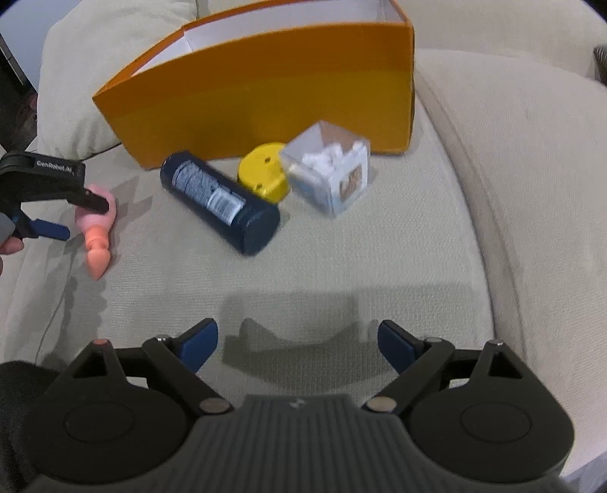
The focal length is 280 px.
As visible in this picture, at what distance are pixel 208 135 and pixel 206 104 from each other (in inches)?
1.47

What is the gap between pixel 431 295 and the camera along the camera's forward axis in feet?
0.537

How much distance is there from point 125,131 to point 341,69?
22.1 centimetres

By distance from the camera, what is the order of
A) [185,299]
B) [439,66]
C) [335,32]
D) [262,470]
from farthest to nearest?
[439,66], [185,299], [335,32], [262,470]

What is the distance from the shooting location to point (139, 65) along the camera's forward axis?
9.55 inches

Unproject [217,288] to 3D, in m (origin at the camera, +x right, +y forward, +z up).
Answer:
(-0.059, 0.198, -0.022)

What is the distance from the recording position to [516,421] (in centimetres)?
4.1

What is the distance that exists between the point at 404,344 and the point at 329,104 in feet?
0.562

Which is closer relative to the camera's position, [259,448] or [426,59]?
[259,448]

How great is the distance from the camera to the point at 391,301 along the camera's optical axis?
0.552 ft

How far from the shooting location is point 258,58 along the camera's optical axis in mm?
160

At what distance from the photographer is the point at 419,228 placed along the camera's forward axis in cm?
18.5

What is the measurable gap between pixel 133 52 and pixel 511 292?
0.545 m

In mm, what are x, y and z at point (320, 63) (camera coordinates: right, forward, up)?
(13, 158, 129)

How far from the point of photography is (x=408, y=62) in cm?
14.3

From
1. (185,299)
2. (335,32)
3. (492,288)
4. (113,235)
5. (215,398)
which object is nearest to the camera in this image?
(215,398)

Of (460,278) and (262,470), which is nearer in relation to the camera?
(262,470)

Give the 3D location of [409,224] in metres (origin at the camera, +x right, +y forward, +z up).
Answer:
(0.077, 0.189, 0.023)

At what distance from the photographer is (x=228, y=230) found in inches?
7.36

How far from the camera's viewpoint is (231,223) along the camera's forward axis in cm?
18.3

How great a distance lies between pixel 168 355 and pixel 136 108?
0.788 feet

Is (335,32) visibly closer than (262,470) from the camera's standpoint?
No

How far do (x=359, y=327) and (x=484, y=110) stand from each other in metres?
0.277
